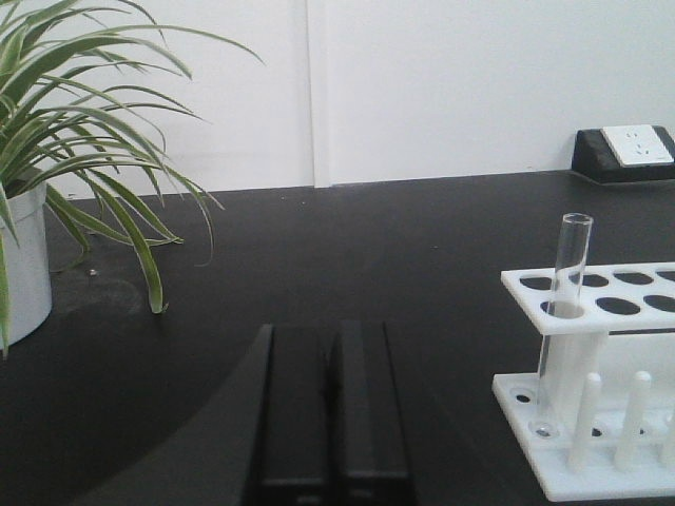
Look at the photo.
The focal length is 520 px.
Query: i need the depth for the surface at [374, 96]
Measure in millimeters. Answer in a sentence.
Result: It's roughly 817 mm from the lens.
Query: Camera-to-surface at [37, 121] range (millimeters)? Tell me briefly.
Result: 415 mm, roughly.
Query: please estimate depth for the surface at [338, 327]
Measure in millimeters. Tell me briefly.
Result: Maybe 462 mm.
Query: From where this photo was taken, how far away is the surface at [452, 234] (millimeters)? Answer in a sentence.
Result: I'd estimate 652 mm.
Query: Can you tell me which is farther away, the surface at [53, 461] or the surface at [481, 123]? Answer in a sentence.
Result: The surface at [481, 123] is further.
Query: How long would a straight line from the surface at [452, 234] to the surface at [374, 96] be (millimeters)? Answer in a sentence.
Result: It comes to 284 mm.
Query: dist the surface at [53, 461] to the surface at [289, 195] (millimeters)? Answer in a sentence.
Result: I get 534 mm.
